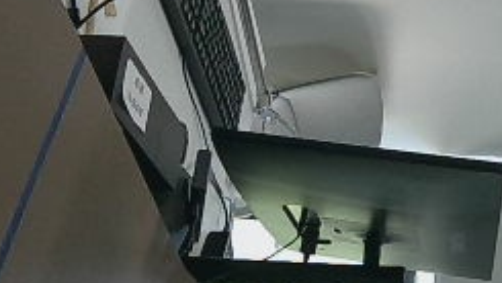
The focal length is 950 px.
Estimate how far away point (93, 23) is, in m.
1.014
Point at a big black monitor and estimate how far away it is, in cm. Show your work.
Location: (384, 210)
Endpoints: (253, 212), (495, 242)
Size in pixels = sqrt((495 - 253)^2 + (242 - 212)^2) = 244 px
True size ≈ 31.1 cm
Depth = focal length * true size / size in pixels = 950 * 31.1 / 244 = 121.1 cm
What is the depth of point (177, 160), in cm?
113.3
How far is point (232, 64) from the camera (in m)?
1.518
